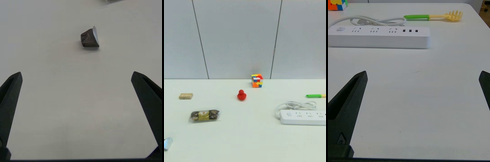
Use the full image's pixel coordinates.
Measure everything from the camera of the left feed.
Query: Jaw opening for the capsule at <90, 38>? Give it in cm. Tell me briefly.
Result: roughly 2.8 cm
